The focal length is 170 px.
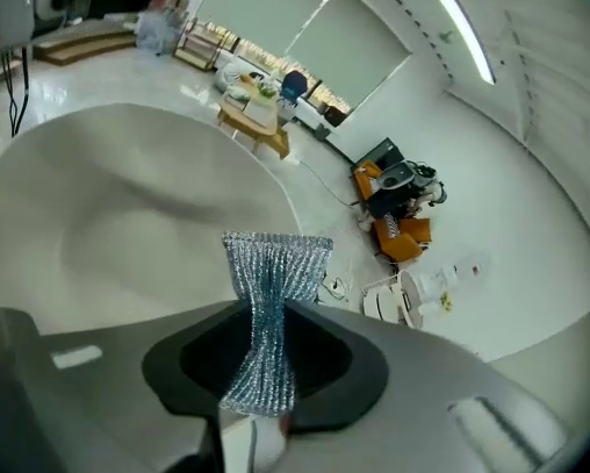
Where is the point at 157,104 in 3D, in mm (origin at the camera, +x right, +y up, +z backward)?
(-1302, 1266, -1082)

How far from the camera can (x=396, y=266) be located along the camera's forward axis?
267.0 centimetres

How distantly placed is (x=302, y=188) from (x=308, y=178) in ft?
0.961

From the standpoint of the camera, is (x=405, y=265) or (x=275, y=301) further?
(x=405, y=265)

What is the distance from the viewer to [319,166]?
8.589ft

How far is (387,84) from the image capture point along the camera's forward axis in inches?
95.09

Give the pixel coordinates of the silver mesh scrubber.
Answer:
(271, 265)

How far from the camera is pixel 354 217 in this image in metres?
2.536

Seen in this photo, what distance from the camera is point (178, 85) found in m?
1.358

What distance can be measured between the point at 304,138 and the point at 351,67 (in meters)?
1.614

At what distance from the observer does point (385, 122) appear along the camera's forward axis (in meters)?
3.007

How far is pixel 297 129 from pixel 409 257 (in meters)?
2.836

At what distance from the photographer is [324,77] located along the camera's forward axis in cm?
245.2

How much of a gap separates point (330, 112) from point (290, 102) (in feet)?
3.423

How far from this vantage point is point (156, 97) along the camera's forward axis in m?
1.093

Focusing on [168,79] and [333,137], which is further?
[333,137]

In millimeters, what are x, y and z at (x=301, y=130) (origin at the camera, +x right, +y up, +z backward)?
(168, 1981, -2965)

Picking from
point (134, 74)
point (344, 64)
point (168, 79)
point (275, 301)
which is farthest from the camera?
point (344, 64)
